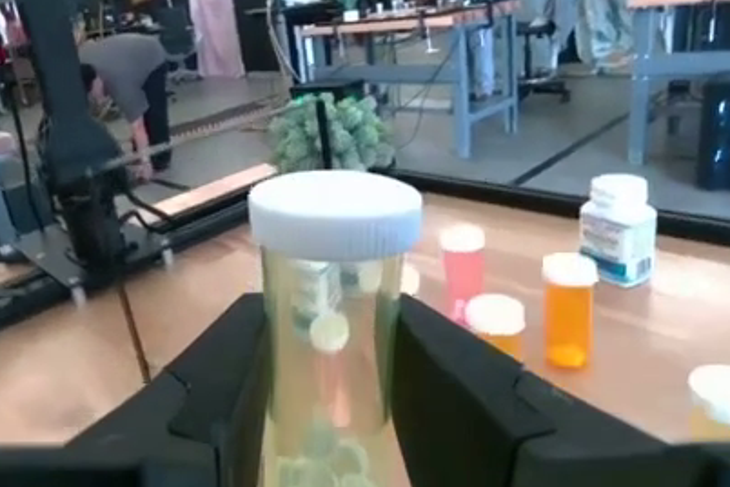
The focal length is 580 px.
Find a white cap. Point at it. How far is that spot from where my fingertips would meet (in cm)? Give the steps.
Where the fingertips would meet: pixel (337, 312), depth: about 10.9 cm
White cap: pixel (327, 215), depth: about 8.0 cm
Forward = object depth - fingertip depth = 8.0 - 10.9 = -2.9 cm
Right of the fingertips: about -0.4 cm
Down from the fingertips: about -1.8 cm
Total distance = sqrt(forward^2 + right^2 + down^2) = sqrt((-2.9)^2 + (-0.4)^2 + (-1.8)^2) = 3.4 cm
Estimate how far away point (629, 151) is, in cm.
323.7
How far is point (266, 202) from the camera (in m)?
0.086
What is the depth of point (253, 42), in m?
5.240
